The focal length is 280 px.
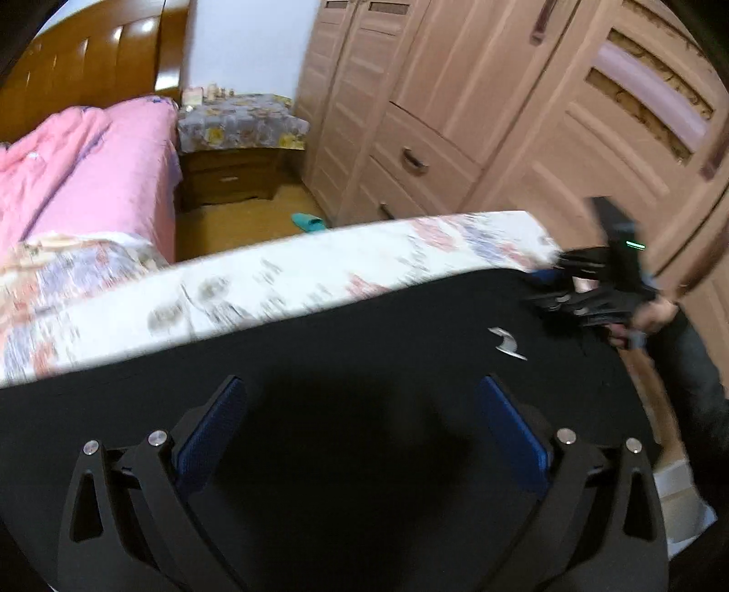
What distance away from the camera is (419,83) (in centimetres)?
58.3

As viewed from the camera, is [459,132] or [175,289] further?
[459,132]

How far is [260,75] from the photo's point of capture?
100.0cm

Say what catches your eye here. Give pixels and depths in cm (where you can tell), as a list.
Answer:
- teal slipper (310, 222): 123.4 cm
- long wooden wardrobe (479, 105): 48.2 cm
- nightstand (237, 173): 107.9 cm
- pink quilt (91, 169)
- black pants (346, 364): 19.3 cm
- small silver logo (507, 345): 24.1 cm

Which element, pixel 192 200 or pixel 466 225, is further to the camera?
pixel 192 200

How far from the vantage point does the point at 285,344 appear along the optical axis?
0.628ft

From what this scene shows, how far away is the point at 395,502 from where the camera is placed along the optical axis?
14.6cm

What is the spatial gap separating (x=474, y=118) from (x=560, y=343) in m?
0.523

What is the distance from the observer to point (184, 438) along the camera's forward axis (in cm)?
6.7

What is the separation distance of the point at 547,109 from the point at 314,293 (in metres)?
0.552

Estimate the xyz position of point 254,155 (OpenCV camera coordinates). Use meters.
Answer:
(-0.474, -0.632, 1.048)

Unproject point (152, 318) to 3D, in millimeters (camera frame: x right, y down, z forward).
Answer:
(-164, 14, 174)

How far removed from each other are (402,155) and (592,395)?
748 millimetres

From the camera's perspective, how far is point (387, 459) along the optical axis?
0.531ft

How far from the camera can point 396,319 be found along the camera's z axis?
8.86 inches

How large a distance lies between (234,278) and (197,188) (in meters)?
1.126

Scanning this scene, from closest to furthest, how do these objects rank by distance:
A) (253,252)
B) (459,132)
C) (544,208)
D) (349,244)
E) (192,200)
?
1. (253,252)
2. (349,244)
3. (544,208)
4. (459,132)
5. (192,200)

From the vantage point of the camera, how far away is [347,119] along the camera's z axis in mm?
893
